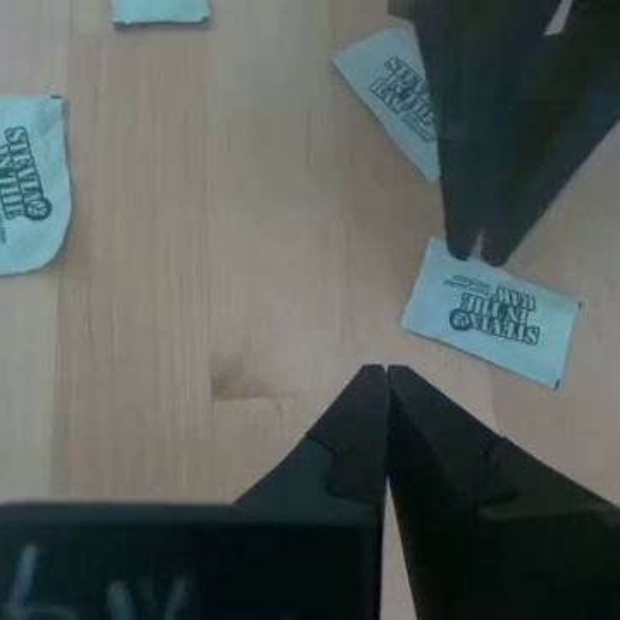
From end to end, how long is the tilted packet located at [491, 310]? ~6.1 centimetres.
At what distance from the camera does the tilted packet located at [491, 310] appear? ~19.8 centimetres.
